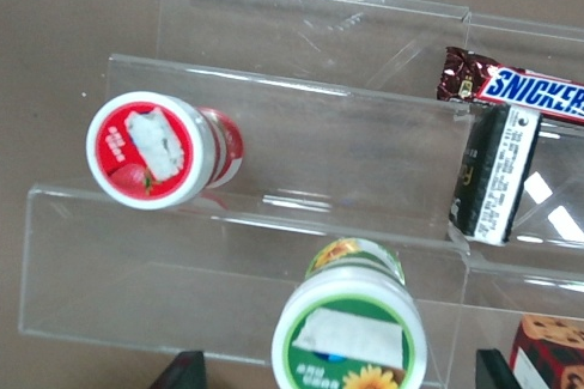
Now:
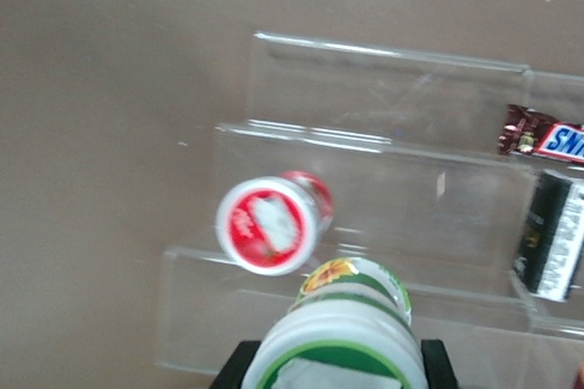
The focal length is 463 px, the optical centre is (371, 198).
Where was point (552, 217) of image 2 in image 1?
[489, 147]
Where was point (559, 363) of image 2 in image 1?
[499, 316]
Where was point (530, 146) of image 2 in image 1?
[470, 91]
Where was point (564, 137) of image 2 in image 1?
[505, 80]
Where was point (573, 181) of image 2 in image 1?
[511, 105]
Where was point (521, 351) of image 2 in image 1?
[455, 302]
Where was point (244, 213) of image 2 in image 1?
[116, 132]
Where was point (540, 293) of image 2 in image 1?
[476, 236]
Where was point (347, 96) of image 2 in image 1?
[271, 39]
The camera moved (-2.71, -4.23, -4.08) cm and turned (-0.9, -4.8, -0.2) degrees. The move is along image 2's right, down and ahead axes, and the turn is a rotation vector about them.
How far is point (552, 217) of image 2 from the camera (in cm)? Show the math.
Same point in image 1: (489, 147)
Lens distortion: small
Without the rotation = (489, 147) rotated by (0.9, 4.8, 0.2) degrees = (532, 139)
Shift in y = 139 - 217 = -78 px
Pixels from centre = 139 - 198 = -59 px
Depth = (focal length · move down - pixels from centre · move ahead) / shift = (463 · (-4.23) - (-59) · (-4.08)) / (-78) = (-1958.49 - 240.72) / (-78) = -2199.21 / (-78) = 28.2 cm
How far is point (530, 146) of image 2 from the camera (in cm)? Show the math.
Same point in image 1: (470, 91)
Lens distortion: small
Without the rotation = (470, 91) rotated by (0.9, 4.8, 0.2) degrees = (512, 81)
Shift in y = 81 - 146 = -65 px
Pixels from centre = 81 - 198 = -117 px
Depth = (focal length · move down - pixels from centre · move ahead) / shift = (463 · (-4.23) - (-117) · (-4.08)) / (-65) = (-1958.49 - 477.36) / (-65) = -2435.85 / (-65) = 37.5 cm
